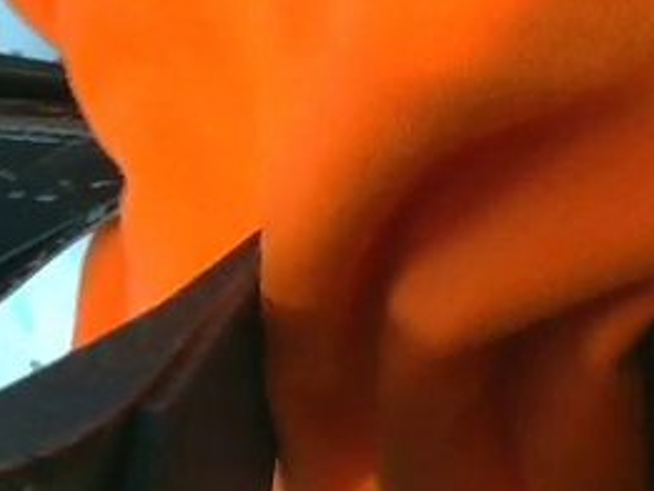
<question>Along the viewing direction, how far away is the point at x=414, y=274? Roughly is fine.</question>
<answer>0.11 meters</answer>
<question>The point at x=91, y=384 — depth? Roughly is fine.</question>
<answer>0.09 meters</answer>
<question>How much distance separates the camera from the point at x=519, y=314? Roughly is fine.</question>
<answer>0.10 meters</answer>
<question>Tell me how far into the scene the point at x=492, y=279 sits, measured from the camera. Roughly is fine.</question>
<answer>0.10 meters</answer>
<question>The point at x=640, y=432: more than 0.06 meters from the lens or not? Reply YES or NO.</question>
<answer>YES</answer>
<question>From the camera, how far is the point at x=454, y=209? Roughly is fine.</question>
<answer>0.11 meters</answer>
